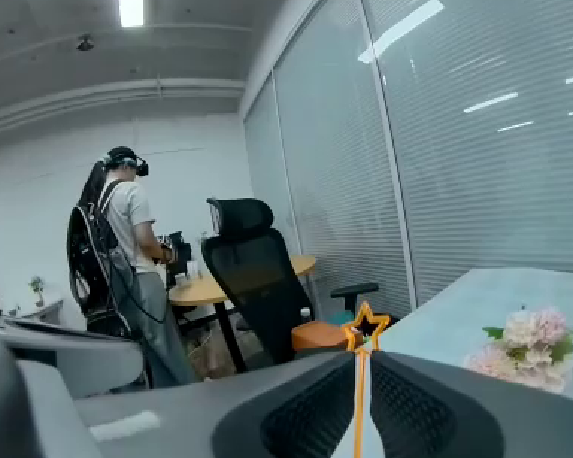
> Give me the depth of the spot at (157,197). Report lengths in m.
Roughly 2.76 m
> Distance of the spot at (175,146) from the lens, in m?
Roughly 2.85 m
> In this image, which is closer: the spot at (323,209) or the spot at (291,170)?
The spot at (323,209)
> For this image, determine the depth of the spot at (217,164). Report lengths in m.
Roughly 2.95 m
> Give me the range from the camera to the spot at (187,146). Report lengths in m.
Roughly 2.88 m
